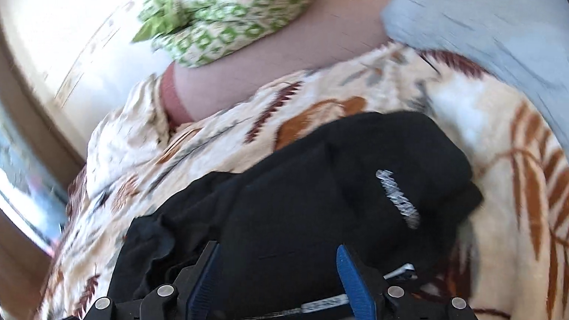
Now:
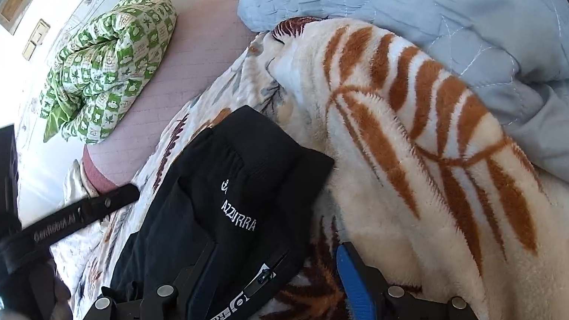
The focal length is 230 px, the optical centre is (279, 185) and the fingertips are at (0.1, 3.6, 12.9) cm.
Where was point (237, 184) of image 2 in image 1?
[418, 183]
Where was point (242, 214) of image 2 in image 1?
[418, 213]
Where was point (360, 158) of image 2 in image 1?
[509, 206]
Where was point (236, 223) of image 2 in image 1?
[409, 218]
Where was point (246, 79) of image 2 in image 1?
[391, 82]
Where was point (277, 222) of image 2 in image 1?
[428, 233]
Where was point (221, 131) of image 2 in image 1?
[394, 123]
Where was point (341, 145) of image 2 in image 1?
[495, 189]
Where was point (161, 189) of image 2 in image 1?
[288, 145]
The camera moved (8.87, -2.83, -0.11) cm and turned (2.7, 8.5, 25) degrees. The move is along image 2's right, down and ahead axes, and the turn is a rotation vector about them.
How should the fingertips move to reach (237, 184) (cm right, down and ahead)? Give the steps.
Same point in image 1: (418, 183)
Lens distortion: too large to triangulate
Depth ≈ 15.0 cm
Right of the camera = (x − centre x) × depth ÷ focal length = (237 − 279) × 15.0 ÷ 230 = -2.7 cm
Down from the camera = (y − centre y) × depth ÷ focal length = (184 − 185) × 15.0 ÷ 230 = -0.1 cm
Offset = (right, down, depth) − fingertips = (-2.7, -0.1, 15.0) − (0.1, 3.6, 12.9) = (-2.8, -3.7, 2.1) cm
Between the fingers? no
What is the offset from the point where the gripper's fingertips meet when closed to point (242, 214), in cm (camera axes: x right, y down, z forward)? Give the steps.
Same point in image 1: (418, 213)
Lens distortion: too large to triangulate
Depth ≈ 13.9 cm
Right of the camera = (x − centre x) × depth ÷ focal length = (242 − 279) × 13.9 ÷ 230 = -2.2 cm
Down from the camera = (y − centre y) × depth ÷ focal length = (214 − 185) × 13.9 ÷ 230 = 1.8 cm
Offset = (right, down, depth) − fingertips = (-2.2, 1.8, 13.9) − (0.1, 3.6, 12.9) = (-2.3, -1.8, 1.0) cm
Between the fingers? maybe
